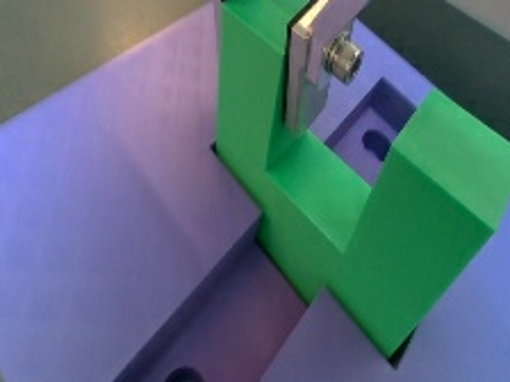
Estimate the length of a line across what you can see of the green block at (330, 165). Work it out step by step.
True size ≈ 9.8 cm
Edge pixels: (219, 86), (465, 262)
Apparent size = √((465 − 219)² + (262 − 86)²) = 302 px
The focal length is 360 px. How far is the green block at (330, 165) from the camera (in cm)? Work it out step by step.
Depth = focal length × true size / apparent size = 360 × 9.8 / 302 = 11.7 cm
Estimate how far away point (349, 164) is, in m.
0.202
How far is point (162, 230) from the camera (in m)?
0.144
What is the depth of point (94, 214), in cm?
14.2
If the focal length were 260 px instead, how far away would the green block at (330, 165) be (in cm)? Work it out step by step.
Depth = focal length × true size / apparent size = 260 × 9.8 / 302 = 8.4 cm
